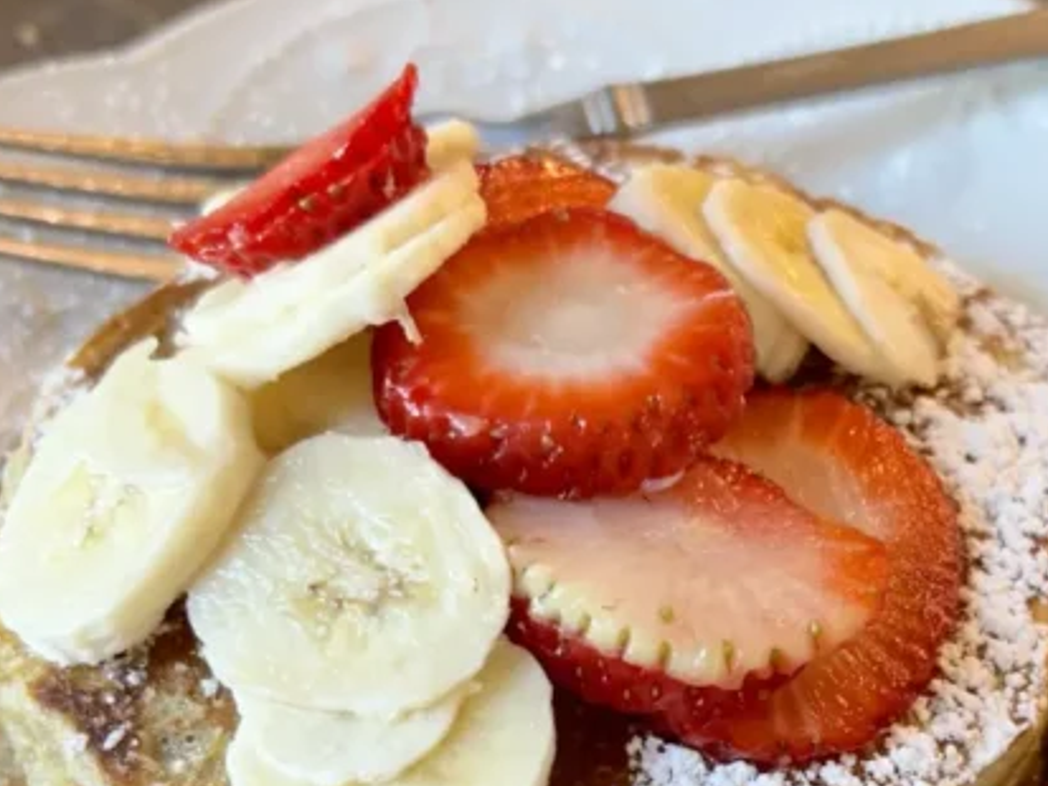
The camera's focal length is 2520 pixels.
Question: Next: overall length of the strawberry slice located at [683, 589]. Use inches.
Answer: 1.4 inches

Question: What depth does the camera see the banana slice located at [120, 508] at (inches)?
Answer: 10.1 inches

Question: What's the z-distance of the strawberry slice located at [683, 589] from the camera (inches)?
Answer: 9.8 inches

